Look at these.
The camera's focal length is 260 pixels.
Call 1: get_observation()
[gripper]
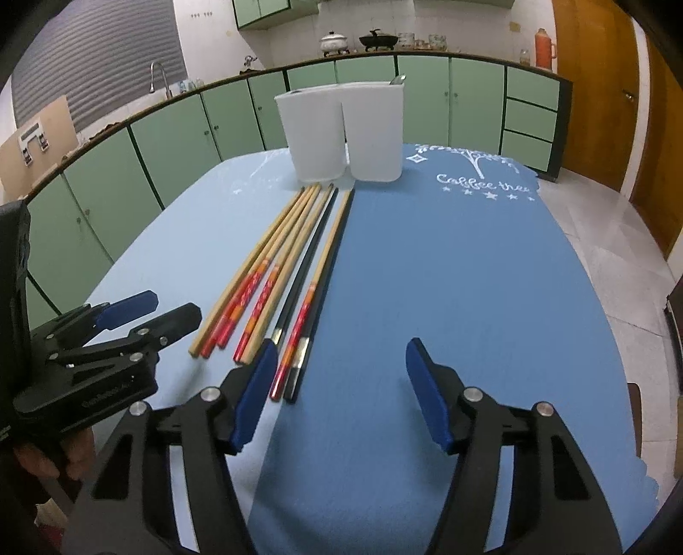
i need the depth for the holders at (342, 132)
Roughly 28.1 cm.
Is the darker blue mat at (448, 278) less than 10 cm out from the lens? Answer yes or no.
No.
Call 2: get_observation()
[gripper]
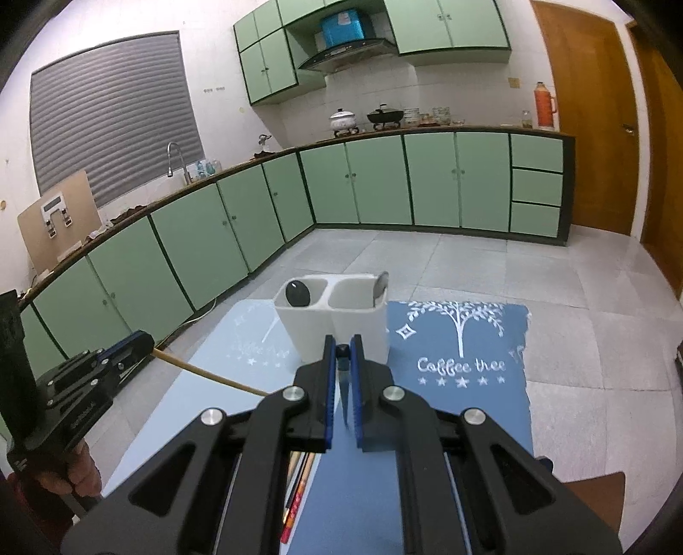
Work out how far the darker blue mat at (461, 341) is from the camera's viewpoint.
Roughly 37.1 cm.
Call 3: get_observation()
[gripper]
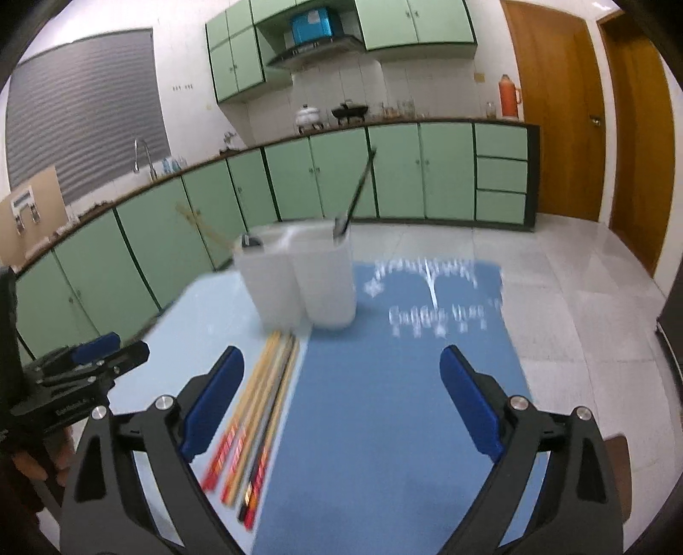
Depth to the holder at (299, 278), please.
Roughly 31.2 cm.
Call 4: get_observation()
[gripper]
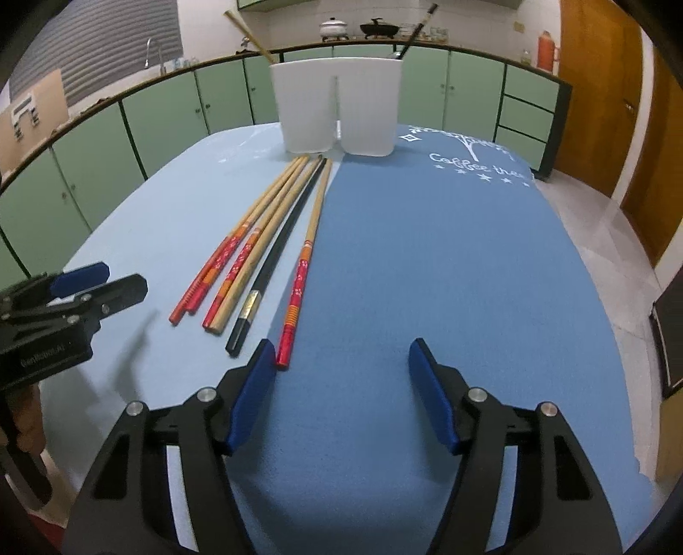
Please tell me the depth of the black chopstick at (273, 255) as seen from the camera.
Roughly 17.1 cm.
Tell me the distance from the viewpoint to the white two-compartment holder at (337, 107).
Roughly 25.8 cm.
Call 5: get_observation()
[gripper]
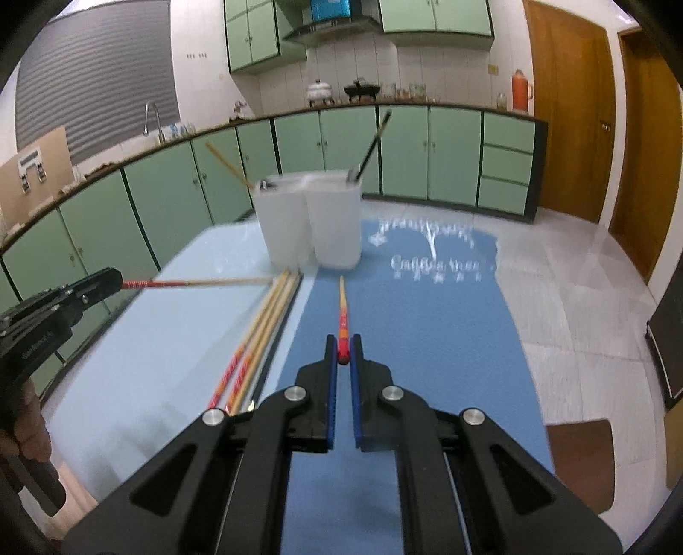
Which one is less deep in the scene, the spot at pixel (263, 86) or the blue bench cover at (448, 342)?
The blue bench cover at (448, 342).
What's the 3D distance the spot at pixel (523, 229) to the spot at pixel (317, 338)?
Roughly 181.4 cm.
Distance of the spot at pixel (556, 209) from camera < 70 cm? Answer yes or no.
No.
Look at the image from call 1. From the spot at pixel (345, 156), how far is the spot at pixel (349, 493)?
Roughly 34.3 cm.
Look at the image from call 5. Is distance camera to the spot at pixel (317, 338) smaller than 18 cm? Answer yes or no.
No.
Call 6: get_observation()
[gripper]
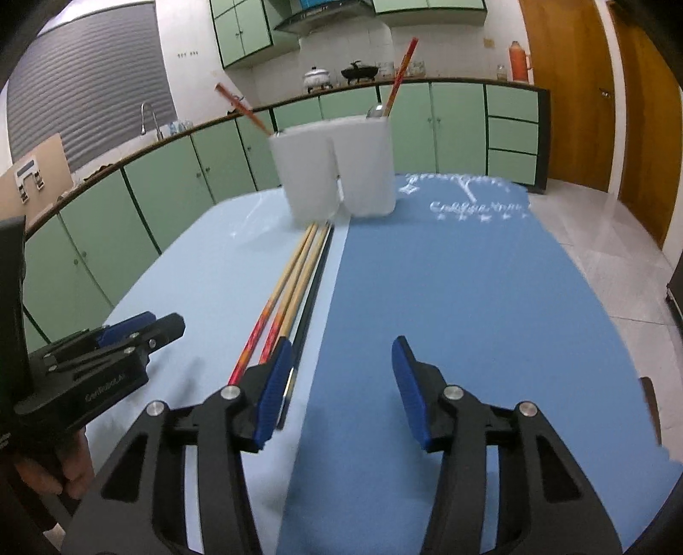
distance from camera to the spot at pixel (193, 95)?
Roughly 157.8 cm.
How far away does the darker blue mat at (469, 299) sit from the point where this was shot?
Roughly 18.8 cm.
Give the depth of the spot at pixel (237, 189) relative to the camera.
Roughly 170.4 cm.
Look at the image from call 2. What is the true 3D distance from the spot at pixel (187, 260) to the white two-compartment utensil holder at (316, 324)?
Roughly 139.0 cm.
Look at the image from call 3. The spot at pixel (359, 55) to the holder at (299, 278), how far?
Roughly 238.3 cm.
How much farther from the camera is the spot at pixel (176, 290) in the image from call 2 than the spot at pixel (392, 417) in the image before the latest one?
127.4 cm.
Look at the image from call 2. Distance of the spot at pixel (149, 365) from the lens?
Roughly 119.2 cm.
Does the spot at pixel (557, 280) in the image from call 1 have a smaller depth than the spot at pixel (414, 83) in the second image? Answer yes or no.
Yes.
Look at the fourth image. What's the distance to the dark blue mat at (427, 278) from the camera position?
Roughly 15.9 cm.
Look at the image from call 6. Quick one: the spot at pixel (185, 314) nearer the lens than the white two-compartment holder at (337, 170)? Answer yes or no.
Yes.
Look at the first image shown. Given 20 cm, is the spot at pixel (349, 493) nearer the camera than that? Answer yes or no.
Yes.
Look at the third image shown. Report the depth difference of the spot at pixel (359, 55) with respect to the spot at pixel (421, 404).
Roughly 143.3 cm.
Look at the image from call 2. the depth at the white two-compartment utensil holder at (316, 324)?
Roughly 33.7 cm.
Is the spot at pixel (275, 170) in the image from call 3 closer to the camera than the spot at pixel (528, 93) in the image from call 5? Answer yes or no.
No.
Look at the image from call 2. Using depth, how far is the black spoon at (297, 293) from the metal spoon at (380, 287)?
Roughly 12.3 cm.
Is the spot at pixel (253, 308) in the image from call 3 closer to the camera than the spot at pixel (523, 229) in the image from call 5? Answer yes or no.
Yes.
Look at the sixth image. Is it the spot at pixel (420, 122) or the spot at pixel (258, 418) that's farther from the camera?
The spot at pixel (420, 122).
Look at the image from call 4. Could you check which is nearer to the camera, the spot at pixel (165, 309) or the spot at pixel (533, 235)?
The spot at pixel (165, 309).
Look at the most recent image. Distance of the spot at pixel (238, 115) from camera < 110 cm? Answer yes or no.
No.
